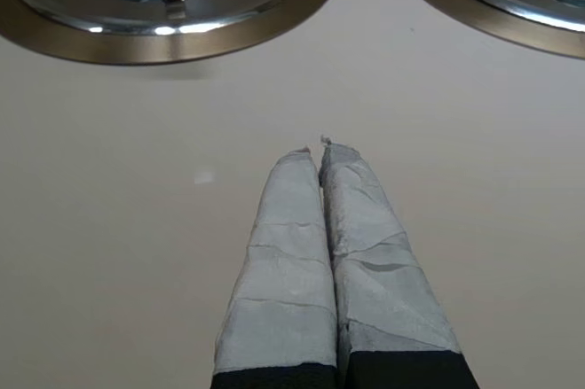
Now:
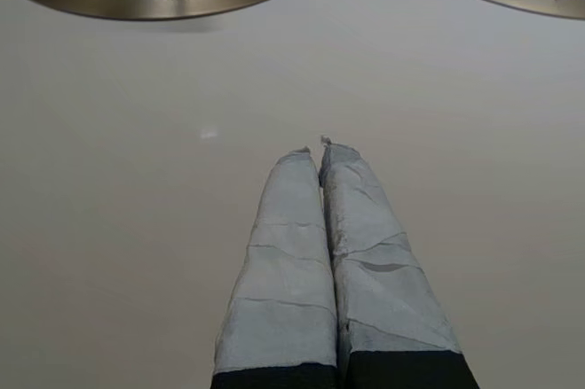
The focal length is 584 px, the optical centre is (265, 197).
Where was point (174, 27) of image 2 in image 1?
[168, 72]
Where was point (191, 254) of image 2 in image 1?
[179, 354]
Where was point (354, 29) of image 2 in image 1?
[362, 74]
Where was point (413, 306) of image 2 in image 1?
on the gripper
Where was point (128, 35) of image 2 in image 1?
[115, 82]
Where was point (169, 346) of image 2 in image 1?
out of view
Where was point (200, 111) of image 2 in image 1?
[192, 174]
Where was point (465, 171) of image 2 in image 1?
[486, 248]
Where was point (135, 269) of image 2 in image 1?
[115, 373]
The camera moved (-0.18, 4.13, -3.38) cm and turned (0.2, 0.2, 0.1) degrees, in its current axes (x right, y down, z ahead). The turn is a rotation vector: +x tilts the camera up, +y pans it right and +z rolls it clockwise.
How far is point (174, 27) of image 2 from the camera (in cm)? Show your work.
Same point in image 1: (168, 72)
Lens distortion: small
Corrected for the turn = (168, 72) rotated by (-0.2, -0.2, -0.1) degrees = (166, 74)
Shift in y = 74 - 27 = 47 px
Pixels from centre = 74 - 197 = -123 px
Depth = (focal length * move down - pixels from centre * move ahead) / shift = (584 * 4.13 - (-123) * (-3.38)) / 47 = (2411.92 - 415.74) / 47 = 1996.18 / 47 = 42.5 cm
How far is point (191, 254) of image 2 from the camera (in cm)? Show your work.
Same point in image 1: (179, 354)
Lens distortion: small
Corrected for the turn = (179, 354) rotated by (-0.2, -0.2, -0.1) degrees = (177, 356)
Shift in y = 356 - 254 = 102 px
Pixels from centre = 356 - 197 = 159 px
Depth = (focal length * move down - pixels from centre * move ahead) / shift = (584 * 4.13 - 159 * (-3.38)) / 102 = (2411.92 - (-537.42)) / 102 = 2949.34 / 102 = 28.9 cm
